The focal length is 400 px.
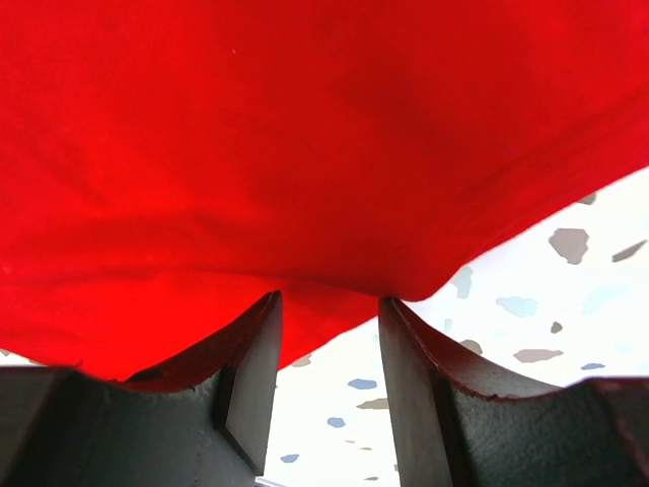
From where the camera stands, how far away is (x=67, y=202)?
0.138 m

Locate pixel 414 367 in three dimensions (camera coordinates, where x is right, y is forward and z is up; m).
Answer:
(0.017, 0.084, -0.025)

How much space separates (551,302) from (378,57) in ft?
0.400

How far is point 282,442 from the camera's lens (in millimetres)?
275

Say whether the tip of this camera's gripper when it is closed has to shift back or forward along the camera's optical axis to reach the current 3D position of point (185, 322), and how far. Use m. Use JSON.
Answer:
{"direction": "forward", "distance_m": 0.029}

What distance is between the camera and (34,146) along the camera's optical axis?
0.124 m

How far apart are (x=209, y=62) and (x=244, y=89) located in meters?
0.011

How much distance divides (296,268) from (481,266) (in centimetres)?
6.9

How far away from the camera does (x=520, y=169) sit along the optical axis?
0.388ft

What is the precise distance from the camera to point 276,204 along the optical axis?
13.3 cm

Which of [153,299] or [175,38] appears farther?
[153,299]

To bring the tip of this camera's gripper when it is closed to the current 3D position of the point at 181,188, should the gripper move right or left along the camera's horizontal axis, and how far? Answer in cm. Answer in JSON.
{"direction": "left", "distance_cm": 4.9}

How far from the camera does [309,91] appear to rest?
0.108 metres

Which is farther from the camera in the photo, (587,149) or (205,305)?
(205,305)

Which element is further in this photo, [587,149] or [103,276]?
[103,276]

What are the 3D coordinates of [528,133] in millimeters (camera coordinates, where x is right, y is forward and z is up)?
(55, 112, 33)

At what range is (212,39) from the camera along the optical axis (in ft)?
0.328

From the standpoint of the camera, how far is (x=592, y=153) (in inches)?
4.49

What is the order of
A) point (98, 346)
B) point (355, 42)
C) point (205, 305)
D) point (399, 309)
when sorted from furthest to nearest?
point (98, 346) > point (205, 305) > point (399, 309) > point (355, 42)

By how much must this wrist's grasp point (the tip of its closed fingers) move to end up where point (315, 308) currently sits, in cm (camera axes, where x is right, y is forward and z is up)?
(-0.6, 2.0, -0.7)

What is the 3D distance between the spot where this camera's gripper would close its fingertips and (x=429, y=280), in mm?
38

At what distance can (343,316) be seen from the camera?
17.1 cm

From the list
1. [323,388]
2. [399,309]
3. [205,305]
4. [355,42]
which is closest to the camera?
[355,42]

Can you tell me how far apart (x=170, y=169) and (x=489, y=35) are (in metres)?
0.099

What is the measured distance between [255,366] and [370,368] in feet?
0.388

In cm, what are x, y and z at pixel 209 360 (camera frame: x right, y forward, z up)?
(-2.5, 8.2, -2.3)

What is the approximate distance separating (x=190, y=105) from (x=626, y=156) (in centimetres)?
12.7
